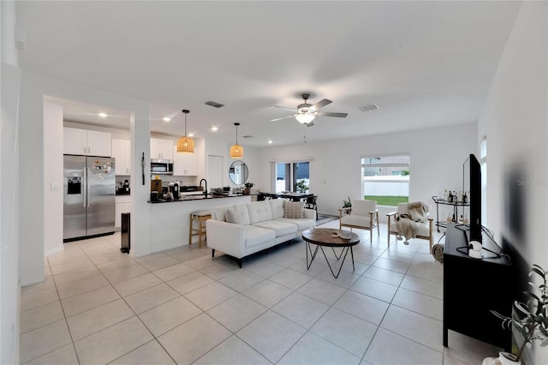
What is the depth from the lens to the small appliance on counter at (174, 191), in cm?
455.1
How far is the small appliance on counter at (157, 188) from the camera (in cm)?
421.9
